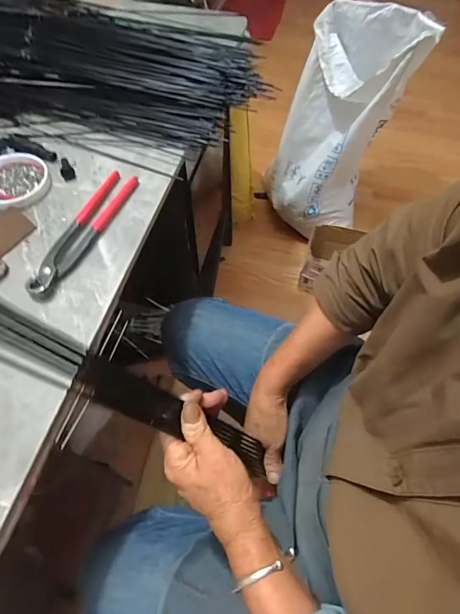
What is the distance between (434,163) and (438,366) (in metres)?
1.997

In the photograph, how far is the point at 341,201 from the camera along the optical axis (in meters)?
1.356

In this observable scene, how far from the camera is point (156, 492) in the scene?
100.8 cm

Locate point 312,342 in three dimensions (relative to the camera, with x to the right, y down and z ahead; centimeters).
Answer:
(10.0, 4.1, 45.6)

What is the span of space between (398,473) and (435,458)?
4.0 cm

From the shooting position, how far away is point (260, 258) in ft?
4.687

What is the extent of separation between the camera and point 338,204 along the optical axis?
1358 mm

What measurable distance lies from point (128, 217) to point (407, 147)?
1.835 meters

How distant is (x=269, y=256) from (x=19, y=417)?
3.783 ft

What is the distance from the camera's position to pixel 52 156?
1.760ft

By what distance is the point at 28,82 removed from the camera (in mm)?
565

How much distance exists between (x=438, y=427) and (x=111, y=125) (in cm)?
55.9

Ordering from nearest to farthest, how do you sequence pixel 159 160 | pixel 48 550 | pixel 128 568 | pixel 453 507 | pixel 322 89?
pixel 453 507 < pixel 128 568 < pixel 159 160 < pixel 48 550 < pixel 322 89

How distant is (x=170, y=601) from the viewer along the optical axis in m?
0.440

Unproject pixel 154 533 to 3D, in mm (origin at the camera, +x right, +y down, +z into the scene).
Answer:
(-91, 277, 501)

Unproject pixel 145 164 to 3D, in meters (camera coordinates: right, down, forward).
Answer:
(-0.120, -0.205, 0.536)

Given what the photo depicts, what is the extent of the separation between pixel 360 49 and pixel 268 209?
0.605 metres

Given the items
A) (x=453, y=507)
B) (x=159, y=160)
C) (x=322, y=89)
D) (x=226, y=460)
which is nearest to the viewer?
(x=453, y=507)

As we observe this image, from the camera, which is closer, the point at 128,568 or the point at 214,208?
the point at 128,568

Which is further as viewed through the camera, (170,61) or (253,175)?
(253,175)

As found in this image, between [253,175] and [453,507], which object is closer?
[453,507]

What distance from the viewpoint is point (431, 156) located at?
1.853 meters

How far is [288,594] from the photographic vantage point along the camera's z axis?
0.305 meters
